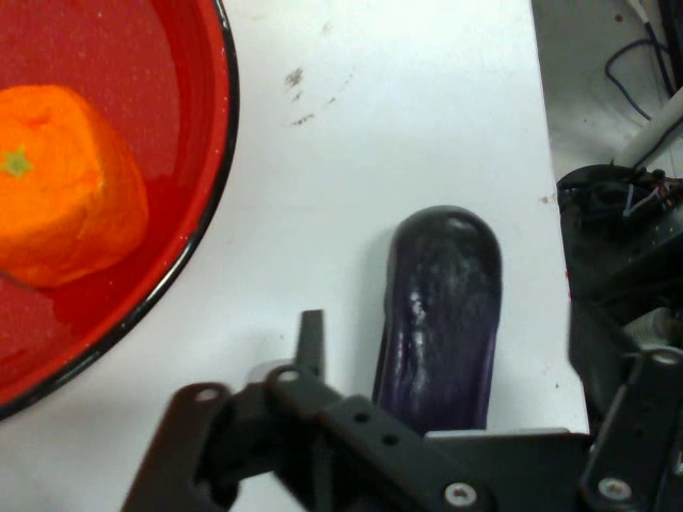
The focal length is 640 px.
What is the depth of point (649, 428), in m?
0.111
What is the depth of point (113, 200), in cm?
21.1
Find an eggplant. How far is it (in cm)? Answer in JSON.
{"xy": [443, 309], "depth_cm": 21.6}
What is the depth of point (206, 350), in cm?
23.3
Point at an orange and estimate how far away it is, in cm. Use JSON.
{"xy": [64, 187], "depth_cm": 19.8}
